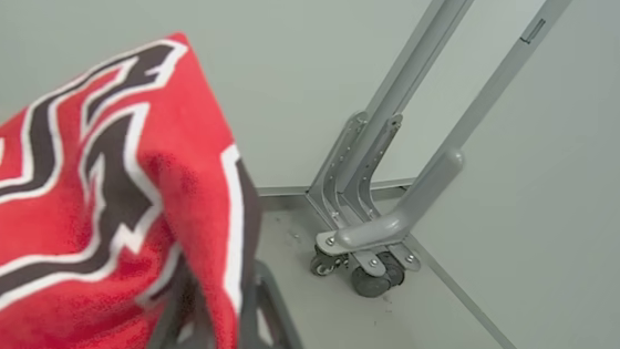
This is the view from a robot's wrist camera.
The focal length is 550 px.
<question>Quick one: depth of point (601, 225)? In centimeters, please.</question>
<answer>72.7 cm</answer>
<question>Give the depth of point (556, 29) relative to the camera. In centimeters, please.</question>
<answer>76.2 cm</answer>
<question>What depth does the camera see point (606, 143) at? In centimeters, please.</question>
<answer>72.3 cm</answer>
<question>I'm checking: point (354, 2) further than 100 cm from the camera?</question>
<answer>nope</answer>
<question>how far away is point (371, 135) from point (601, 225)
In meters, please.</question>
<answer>0.346 m</answer>
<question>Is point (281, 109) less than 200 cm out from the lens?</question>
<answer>yep</answer>
